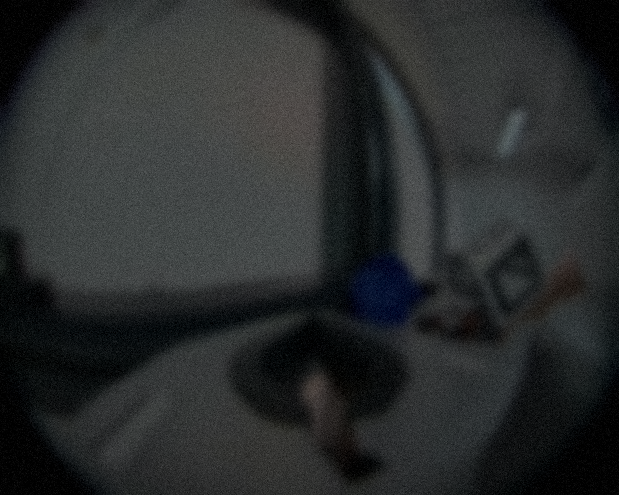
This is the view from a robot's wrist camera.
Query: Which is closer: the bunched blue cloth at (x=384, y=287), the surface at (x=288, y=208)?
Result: The bunched blue cloth at (x=384, y=287), it seems.
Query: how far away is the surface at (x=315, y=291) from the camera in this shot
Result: Roughly 0.169 m from the viewpoint.
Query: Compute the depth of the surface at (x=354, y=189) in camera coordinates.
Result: Maybe 0.200 m.
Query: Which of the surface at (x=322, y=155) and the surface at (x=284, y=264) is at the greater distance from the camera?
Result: The farther one is the surface at (x=322, y=155).
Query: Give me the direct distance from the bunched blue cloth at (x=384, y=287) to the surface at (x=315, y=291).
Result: Straight line: 0.077 m.
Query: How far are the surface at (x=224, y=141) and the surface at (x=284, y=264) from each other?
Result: About 0.179 m apart.
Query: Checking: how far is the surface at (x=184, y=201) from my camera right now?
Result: The depth is 0.119 m.
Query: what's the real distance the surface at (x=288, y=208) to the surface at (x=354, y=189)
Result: approx 0.099 m
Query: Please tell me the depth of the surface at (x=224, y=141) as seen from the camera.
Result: The surface at (x=224, y=141) sits about 0.138 m away.
